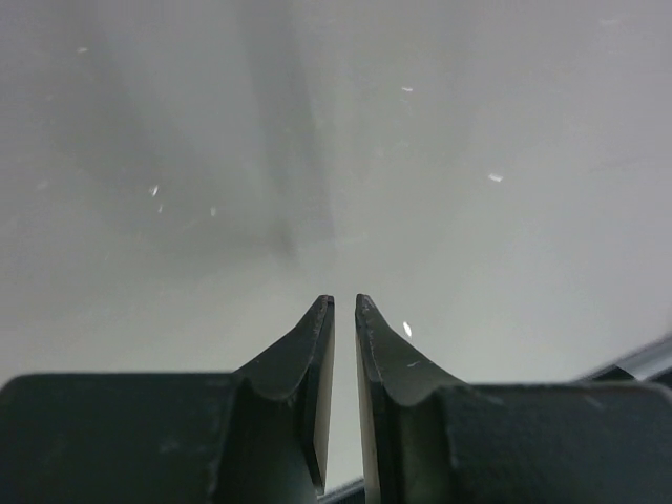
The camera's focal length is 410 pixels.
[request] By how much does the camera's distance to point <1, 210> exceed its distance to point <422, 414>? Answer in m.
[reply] Approx. 0.086 m.
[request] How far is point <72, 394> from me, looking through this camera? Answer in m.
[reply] Approx. 0.033 m.
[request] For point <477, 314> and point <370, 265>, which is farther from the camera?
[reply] Point <477, 314>.
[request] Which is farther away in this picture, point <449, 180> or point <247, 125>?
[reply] Point <449, 180>.
